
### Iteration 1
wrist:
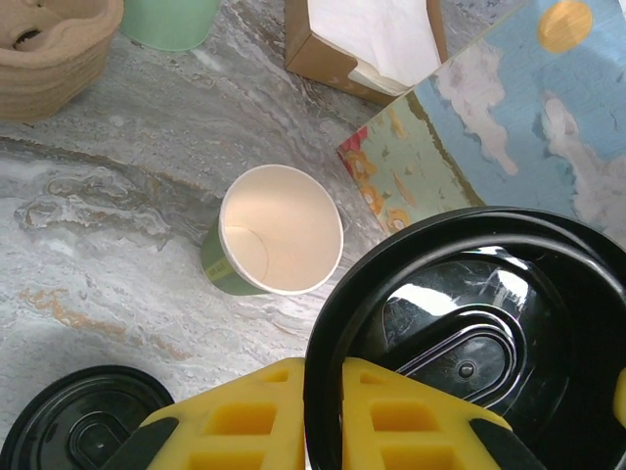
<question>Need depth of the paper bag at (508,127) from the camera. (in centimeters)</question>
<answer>29.4 cm.</answer>
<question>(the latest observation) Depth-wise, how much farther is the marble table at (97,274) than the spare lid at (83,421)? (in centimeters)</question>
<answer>5.7 cm.</answer>
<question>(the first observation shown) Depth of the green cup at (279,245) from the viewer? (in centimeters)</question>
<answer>33.3 cm.</answer>

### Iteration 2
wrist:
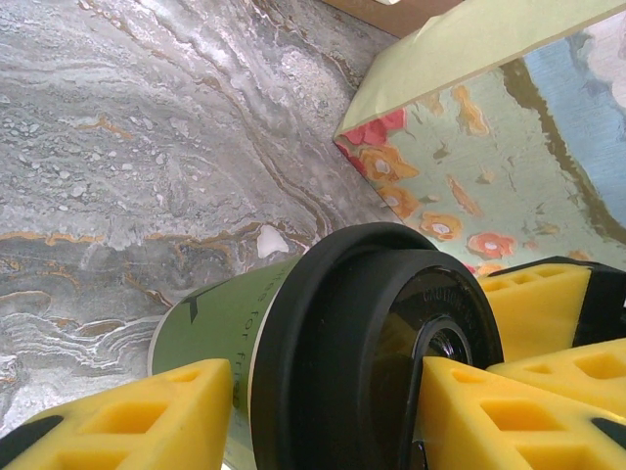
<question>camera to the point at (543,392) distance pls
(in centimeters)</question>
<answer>7.1 cm.</answer>
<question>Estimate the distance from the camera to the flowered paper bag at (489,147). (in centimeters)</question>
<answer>21.9 cm.</answer>
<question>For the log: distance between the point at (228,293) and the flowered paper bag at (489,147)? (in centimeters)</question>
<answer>17.5 cm.</answer>
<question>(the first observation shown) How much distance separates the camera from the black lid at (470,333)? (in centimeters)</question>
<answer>11.0 cm.</answer>

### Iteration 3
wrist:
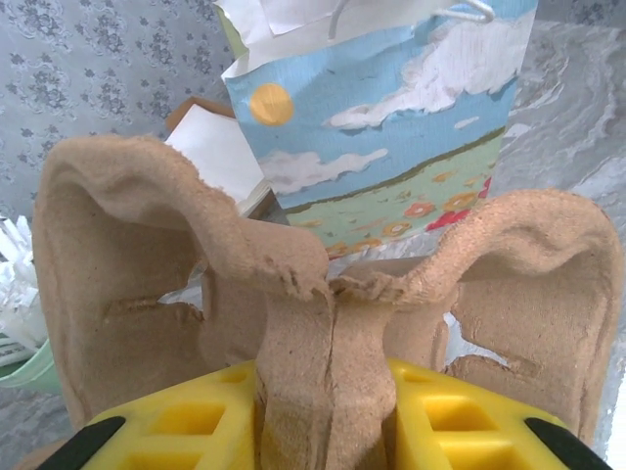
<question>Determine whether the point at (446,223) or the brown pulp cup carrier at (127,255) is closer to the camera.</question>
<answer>The brown pulp cup carrier at (127,255).</answer>
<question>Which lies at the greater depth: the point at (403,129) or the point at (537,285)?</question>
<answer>The point at (403,129).</answer>
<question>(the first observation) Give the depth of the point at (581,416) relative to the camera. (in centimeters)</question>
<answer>10.4 cm.</answer>
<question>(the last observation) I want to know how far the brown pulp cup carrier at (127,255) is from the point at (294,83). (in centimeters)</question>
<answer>18.8 cm.</answer>

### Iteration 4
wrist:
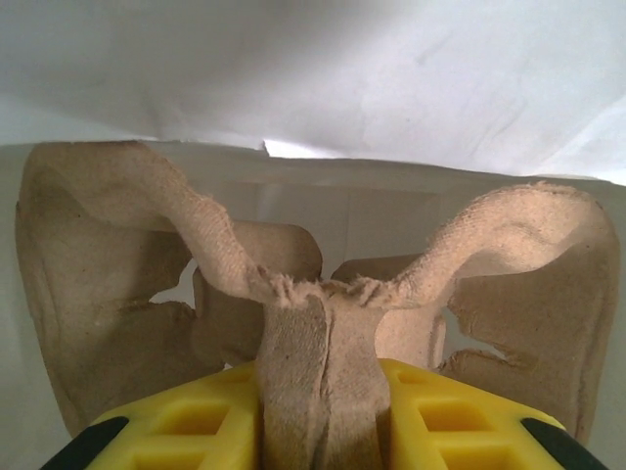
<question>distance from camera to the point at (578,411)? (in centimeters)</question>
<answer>10.7 cm.</answer>

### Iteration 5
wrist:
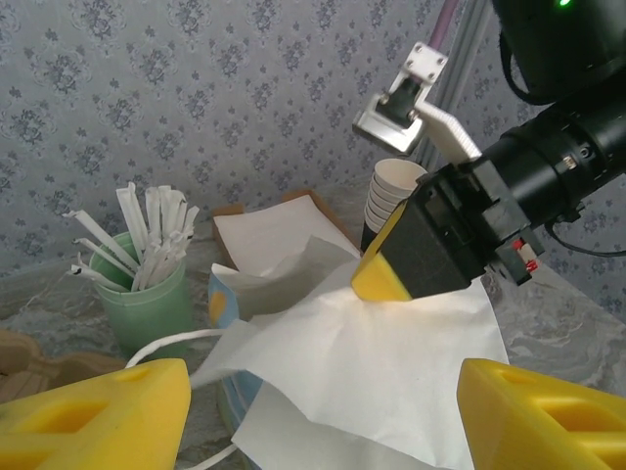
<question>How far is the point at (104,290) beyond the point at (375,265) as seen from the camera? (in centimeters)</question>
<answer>19.4 cm.</answer>
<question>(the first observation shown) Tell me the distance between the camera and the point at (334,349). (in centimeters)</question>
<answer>8.4 cm.</answer>
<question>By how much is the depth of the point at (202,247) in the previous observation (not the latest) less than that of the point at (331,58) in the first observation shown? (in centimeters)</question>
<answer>34.8 cm.</answer>
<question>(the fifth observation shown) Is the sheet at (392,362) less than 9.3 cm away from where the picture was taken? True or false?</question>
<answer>False.</answer>
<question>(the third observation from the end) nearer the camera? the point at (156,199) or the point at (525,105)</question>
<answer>The point at (156,199).</answer>
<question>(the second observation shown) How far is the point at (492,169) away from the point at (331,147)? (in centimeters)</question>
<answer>10.4 cm.</answer>
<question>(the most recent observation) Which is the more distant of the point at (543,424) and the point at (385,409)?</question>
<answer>The point at (385,409).</answer>
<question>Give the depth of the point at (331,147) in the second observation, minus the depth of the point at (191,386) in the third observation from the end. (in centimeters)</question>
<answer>18.9 cm.</answer>
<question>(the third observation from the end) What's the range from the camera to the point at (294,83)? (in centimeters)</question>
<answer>25.3 cm.</answer>
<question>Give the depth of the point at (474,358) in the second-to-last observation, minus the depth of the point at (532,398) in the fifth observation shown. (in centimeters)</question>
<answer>5.4 cm.</answer>
